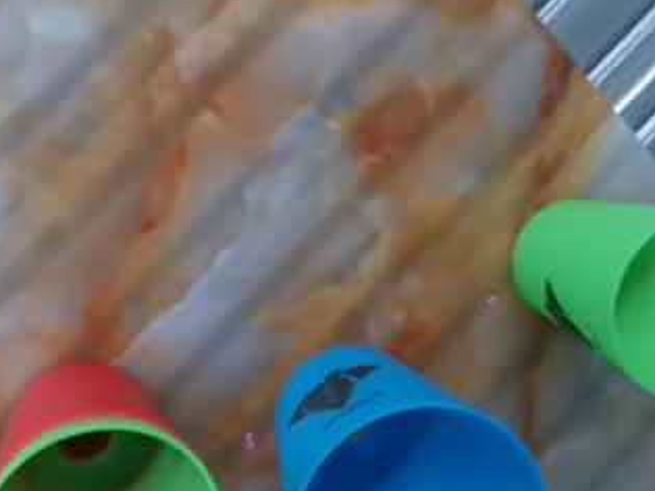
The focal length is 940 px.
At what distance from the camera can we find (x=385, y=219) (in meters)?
0.410

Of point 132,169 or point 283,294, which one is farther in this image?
point 283,294

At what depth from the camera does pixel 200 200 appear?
383 millimetres

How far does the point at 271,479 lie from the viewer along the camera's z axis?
0.414m

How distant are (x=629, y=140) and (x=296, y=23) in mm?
169

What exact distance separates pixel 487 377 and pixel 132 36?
22.2 centimetres

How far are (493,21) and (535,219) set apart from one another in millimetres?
89

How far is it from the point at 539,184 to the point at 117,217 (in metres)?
0.190

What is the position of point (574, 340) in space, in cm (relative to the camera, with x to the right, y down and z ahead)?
(11.9, 4.6, 45.3)

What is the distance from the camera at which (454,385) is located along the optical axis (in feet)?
1.431

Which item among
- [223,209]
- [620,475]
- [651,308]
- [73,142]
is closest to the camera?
[73,142]

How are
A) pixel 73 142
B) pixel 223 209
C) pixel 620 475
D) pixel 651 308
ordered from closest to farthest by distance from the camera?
pixel 73 142 → pixel 223 209 → pixel 651 308 → pixel 620 475

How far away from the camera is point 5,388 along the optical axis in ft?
1.219

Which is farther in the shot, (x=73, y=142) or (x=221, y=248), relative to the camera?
(x=221, y=248)

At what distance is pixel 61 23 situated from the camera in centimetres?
35.4

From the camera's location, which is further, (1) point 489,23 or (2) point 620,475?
(2) point 620,475

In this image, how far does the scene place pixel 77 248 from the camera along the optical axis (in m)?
0.371

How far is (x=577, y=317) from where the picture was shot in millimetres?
374

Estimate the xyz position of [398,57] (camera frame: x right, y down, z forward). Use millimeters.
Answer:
(30, -79, 398)

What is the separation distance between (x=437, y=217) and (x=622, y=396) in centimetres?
14.0

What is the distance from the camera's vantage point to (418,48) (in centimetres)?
40.0

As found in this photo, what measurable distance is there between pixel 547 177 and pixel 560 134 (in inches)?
0.80

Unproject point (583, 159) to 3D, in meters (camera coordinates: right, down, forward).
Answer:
(0.118, -0.040, 0.436)
